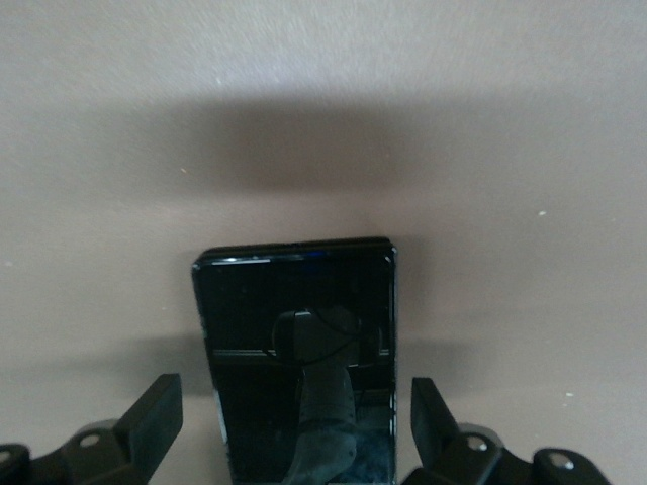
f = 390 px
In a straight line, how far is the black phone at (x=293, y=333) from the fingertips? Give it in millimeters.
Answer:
33 mm.
